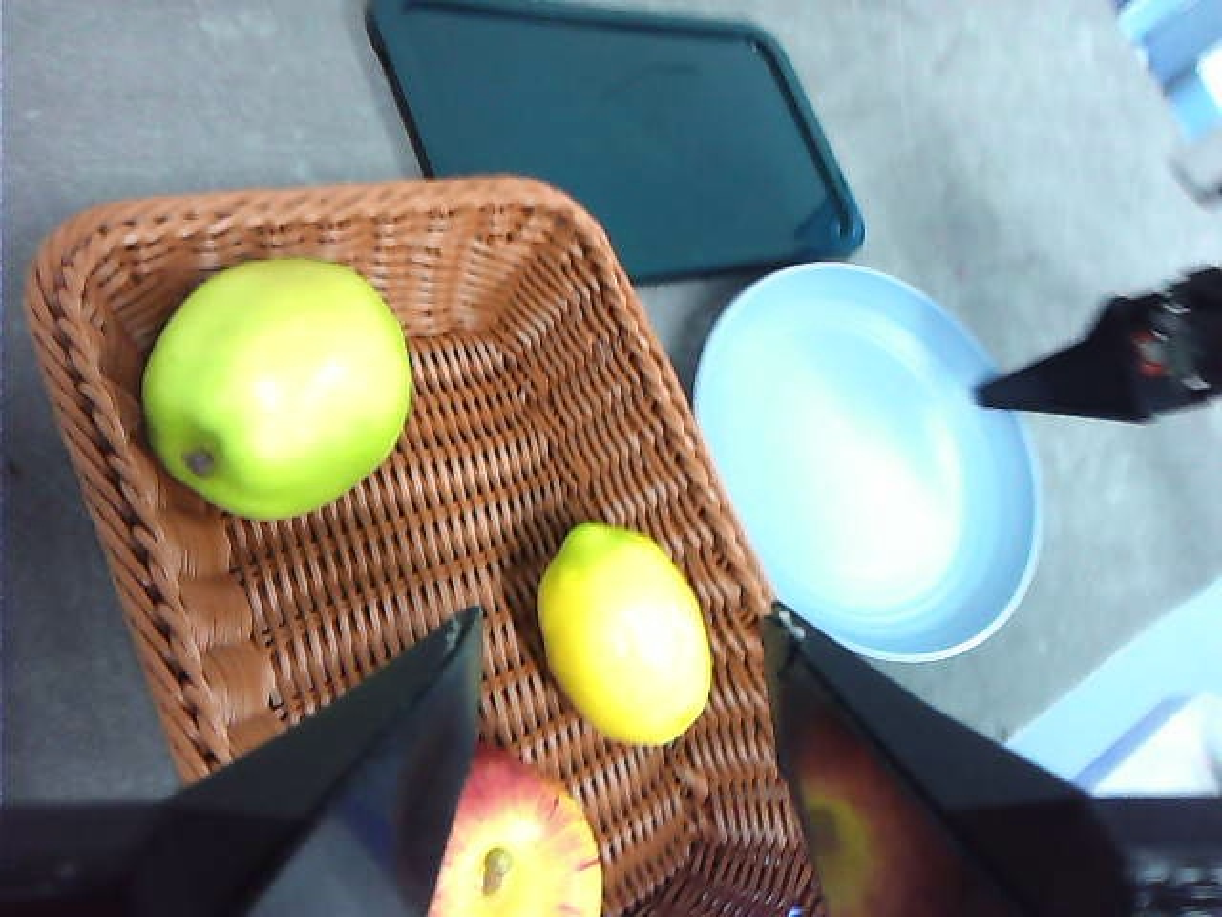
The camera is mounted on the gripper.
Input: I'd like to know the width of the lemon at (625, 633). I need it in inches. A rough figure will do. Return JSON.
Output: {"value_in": 2}
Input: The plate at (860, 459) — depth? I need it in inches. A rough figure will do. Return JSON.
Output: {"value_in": 18}
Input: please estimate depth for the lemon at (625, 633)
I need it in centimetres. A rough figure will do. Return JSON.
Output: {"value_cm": 28}
